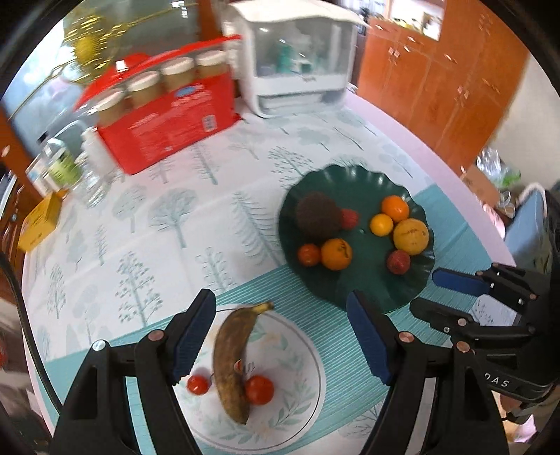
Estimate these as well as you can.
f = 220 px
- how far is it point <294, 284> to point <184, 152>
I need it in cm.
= 35.1
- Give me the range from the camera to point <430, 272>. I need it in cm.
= 24.7
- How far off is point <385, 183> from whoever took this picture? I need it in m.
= 0.328
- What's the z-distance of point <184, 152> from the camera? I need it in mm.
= 401
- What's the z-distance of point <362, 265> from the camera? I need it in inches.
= 10.8
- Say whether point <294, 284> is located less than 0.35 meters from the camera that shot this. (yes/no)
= yes
